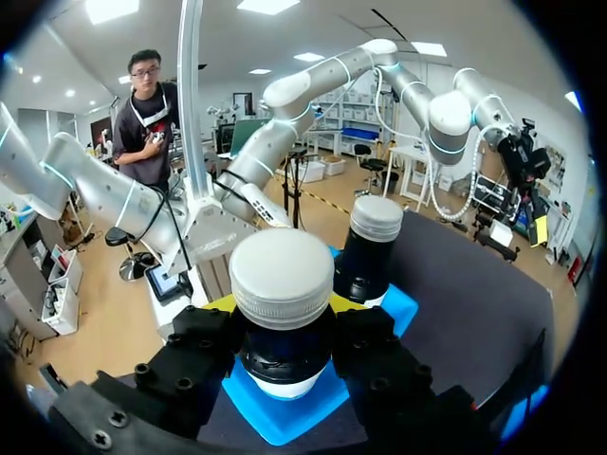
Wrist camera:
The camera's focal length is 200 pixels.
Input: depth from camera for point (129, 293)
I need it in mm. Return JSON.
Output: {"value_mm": 1118}
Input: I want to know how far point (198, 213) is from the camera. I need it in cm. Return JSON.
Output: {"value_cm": 40.7}
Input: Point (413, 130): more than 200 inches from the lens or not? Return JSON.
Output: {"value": false}
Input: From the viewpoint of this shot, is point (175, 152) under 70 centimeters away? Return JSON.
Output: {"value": false}
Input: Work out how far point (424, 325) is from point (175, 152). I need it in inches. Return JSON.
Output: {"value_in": 69.2}
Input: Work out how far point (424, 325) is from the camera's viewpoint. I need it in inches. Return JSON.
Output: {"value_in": 9.5}
